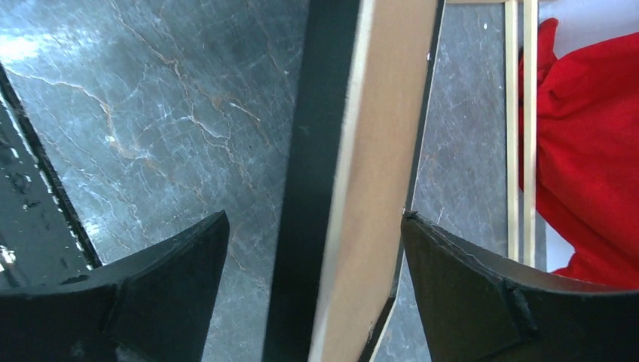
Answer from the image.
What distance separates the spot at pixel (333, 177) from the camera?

roughly 11.3 cm

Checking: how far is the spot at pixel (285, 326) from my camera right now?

roughly 11.8 cm

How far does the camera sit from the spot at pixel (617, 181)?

roughly 42.1 cm

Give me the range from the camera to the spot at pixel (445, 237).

roughly 10.9 cm

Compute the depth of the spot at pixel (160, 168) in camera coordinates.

roughly 28.4 cm

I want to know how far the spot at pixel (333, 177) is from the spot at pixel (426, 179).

roughly 37.4 cm

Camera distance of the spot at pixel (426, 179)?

roughly 45.7 cm

